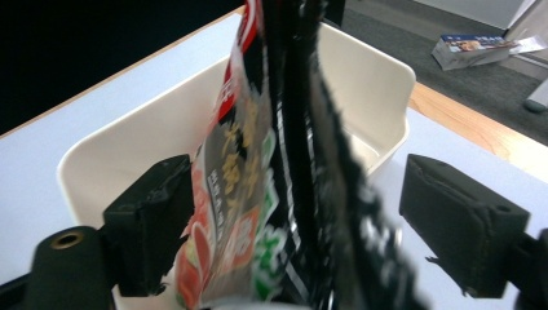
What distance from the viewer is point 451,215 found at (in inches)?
2.79

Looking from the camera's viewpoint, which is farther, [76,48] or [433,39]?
[433,39]

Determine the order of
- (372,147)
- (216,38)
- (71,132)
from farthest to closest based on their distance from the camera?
1. (216,38)
2. (71,132)
3. (372,147)

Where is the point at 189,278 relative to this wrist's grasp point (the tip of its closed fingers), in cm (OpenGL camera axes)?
(-6.0, -6.6, -5.7)

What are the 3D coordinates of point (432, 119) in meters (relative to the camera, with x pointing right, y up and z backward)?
(0.179, 0.041, -0.313)

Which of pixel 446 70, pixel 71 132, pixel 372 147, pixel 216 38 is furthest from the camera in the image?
pixel 446 70

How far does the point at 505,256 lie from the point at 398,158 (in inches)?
8.48

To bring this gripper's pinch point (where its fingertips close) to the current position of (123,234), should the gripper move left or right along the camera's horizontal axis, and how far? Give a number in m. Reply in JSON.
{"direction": "left", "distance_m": 0.043}

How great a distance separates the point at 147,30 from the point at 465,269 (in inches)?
29.00

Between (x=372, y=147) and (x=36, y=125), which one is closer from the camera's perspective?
(x=372, y=147)

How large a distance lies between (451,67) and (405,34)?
308mm

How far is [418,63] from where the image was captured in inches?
49.90

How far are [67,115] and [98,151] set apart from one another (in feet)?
0.668

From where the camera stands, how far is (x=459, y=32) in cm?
129.9

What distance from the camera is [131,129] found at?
0.210 metres

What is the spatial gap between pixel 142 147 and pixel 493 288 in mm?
226

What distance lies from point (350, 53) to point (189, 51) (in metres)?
0.263

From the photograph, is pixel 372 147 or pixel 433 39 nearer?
pixel 372 147

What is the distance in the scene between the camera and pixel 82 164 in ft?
0.631

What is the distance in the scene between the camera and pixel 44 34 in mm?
531

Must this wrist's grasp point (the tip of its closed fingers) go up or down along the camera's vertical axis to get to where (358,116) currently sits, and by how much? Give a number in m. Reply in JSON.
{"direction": "up", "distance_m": 0.045}

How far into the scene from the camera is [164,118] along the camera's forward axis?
0.224m

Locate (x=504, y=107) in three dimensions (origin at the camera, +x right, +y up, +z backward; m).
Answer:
(0.911, 0.188, -1.093)

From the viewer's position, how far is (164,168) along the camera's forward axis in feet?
0.273

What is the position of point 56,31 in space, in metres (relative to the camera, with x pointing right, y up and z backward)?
(-0.420, 0.241, -0.539)

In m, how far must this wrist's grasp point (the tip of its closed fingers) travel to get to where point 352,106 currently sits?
0.174

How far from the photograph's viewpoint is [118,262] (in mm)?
65
